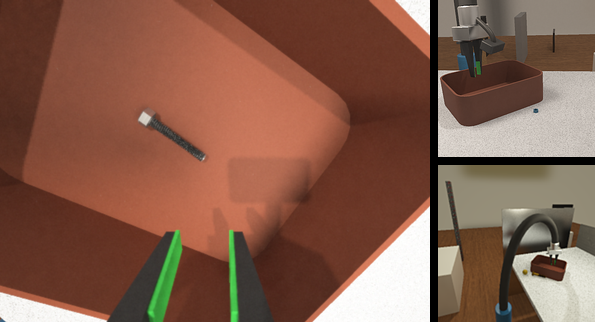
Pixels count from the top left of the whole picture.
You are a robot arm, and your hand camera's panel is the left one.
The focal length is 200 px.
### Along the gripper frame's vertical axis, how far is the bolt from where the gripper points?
up: 1.9 in

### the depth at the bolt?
5.6 in

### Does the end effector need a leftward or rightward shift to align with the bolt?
left

